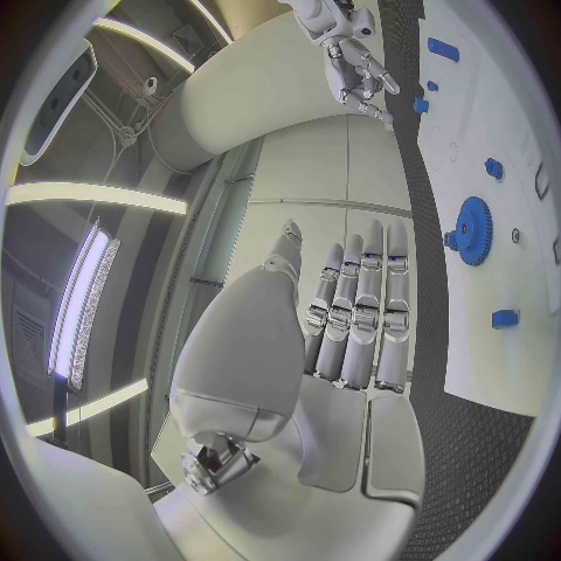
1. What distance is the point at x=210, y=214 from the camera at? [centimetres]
192.4
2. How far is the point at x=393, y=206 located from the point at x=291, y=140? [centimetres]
100.3
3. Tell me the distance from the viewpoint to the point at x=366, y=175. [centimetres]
95.6
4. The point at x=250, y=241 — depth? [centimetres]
120.9
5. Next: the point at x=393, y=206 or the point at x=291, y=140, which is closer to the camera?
point at x=393, y=206
